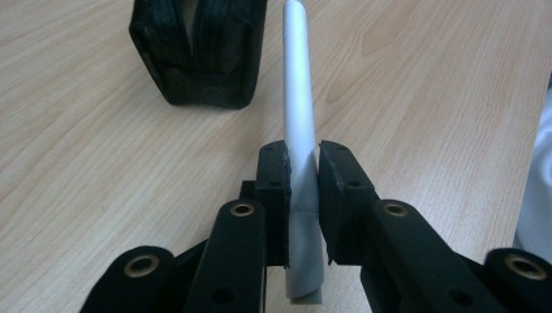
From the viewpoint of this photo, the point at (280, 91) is 0.193 m away.
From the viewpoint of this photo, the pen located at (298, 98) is 0.121 m away.
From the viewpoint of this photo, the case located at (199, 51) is 0.142 m away.
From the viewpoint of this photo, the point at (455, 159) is 0.172 m away.
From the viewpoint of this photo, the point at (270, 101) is 0.188 m away.
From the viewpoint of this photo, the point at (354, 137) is 0.177 m away.
